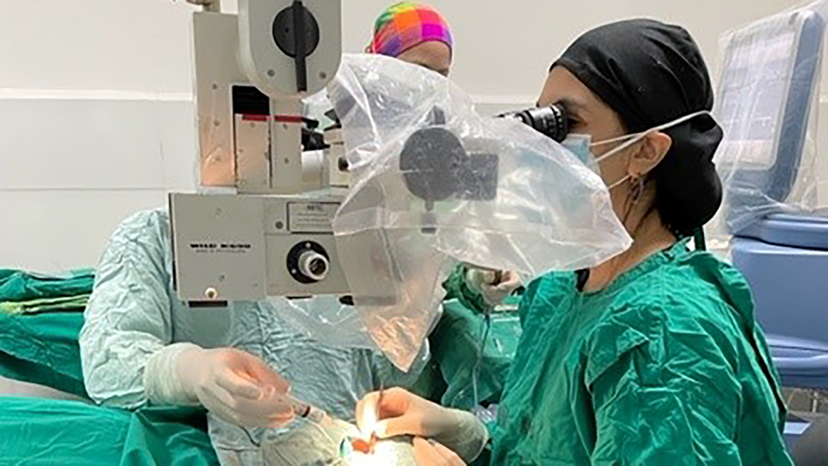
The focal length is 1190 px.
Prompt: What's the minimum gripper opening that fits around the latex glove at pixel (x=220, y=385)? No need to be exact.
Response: 0.1 m

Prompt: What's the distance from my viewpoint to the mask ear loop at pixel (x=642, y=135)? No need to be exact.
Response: 1.5 m

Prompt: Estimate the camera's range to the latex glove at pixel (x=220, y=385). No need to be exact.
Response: 1.6 m

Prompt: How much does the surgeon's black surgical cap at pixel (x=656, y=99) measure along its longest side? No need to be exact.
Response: 0.3 m

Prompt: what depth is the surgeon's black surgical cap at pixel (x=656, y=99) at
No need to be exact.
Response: 1.5 m

